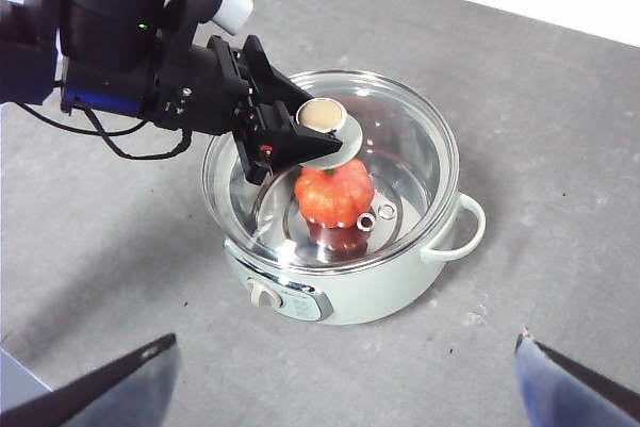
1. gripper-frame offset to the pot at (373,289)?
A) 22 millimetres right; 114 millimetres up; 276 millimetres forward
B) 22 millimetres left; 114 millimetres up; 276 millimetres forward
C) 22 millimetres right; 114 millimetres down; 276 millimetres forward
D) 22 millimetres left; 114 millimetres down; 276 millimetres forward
C
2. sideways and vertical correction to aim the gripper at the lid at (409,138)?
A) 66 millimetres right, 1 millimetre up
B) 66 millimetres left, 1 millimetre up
A
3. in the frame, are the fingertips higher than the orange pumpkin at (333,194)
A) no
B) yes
A
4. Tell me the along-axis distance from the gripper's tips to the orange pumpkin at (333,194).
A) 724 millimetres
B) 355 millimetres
B
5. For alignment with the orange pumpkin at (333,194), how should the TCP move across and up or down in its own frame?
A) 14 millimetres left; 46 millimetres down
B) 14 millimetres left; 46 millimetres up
A
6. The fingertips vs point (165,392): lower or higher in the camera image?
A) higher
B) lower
A
